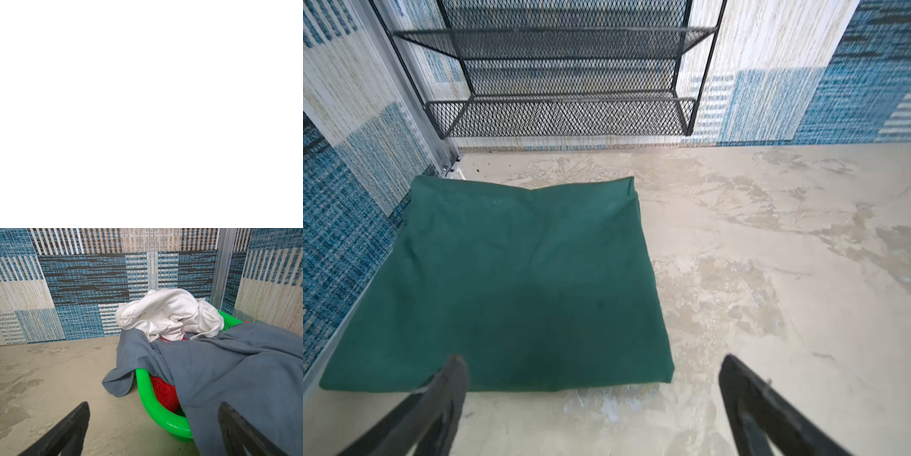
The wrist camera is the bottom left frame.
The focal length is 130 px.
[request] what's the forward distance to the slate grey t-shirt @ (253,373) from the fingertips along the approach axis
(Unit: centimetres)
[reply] About 5.6 centimetres
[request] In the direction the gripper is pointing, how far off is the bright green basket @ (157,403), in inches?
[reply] About 1.6 inches
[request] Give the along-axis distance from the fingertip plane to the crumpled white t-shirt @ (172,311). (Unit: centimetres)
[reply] About 23.4 centimetres
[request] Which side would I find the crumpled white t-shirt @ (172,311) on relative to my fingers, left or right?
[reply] Right
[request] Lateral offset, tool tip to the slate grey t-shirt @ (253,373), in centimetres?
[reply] Right by 11.7 centimetres
